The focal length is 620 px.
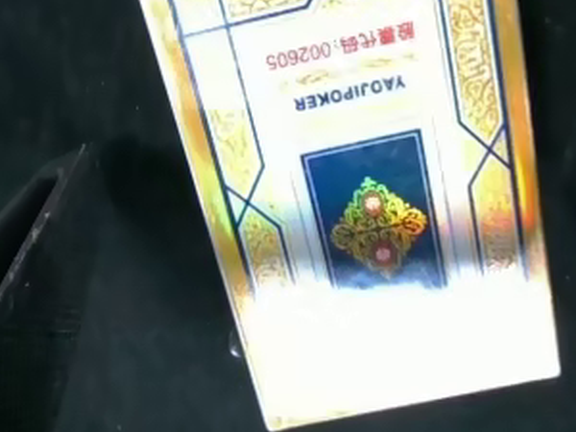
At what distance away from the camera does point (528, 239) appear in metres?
0.118

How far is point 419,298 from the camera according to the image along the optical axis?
0.404 ft

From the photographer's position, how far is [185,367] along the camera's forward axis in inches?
5.62

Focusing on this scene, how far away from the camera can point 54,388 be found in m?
0.096

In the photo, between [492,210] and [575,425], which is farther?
[575,425]

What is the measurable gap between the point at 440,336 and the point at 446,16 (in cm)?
6.3

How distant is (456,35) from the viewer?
0.339ft

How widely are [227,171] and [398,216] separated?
33mm

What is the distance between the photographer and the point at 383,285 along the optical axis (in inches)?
4.79

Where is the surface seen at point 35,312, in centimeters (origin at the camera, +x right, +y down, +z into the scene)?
(-3.7, 1.4, 9.0)

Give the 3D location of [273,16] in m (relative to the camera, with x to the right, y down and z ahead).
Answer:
(-0.002, -0.033, 0.102)

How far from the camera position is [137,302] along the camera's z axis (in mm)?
137

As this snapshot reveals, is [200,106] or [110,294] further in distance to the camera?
[110,294]

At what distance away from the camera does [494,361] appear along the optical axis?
0.422 ft

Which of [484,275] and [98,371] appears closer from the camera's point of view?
[484,275]

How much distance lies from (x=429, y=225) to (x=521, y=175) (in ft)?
0.062

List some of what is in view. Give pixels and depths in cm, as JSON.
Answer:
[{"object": "card box", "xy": [350, 150], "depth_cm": 11.1}]
